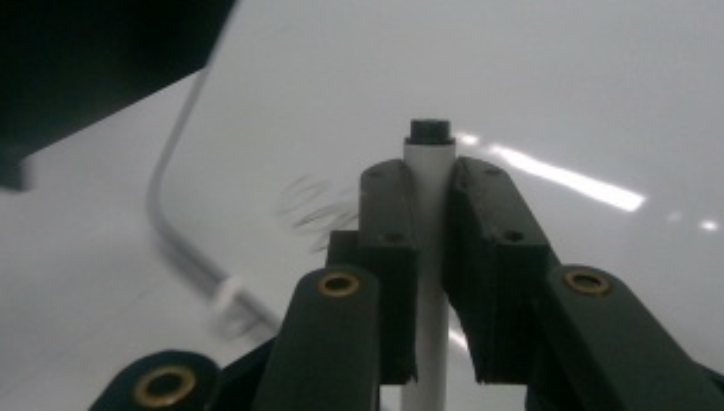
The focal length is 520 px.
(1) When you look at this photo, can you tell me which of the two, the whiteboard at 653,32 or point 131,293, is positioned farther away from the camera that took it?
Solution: Point 131,293, I'd say.
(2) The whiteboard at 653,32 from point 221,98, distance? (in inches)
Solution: The distance is about 10.0 in.
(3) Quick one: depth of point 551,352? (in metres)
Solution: It's 0.071 m away.
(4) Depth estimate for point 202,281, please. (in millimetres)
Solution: Depth: 361 mm.
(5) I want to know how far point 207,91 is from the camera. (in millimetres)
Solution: Around 351 mm.
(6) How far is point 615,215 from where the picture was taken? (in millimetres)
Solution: Somewhere near 198 mm.
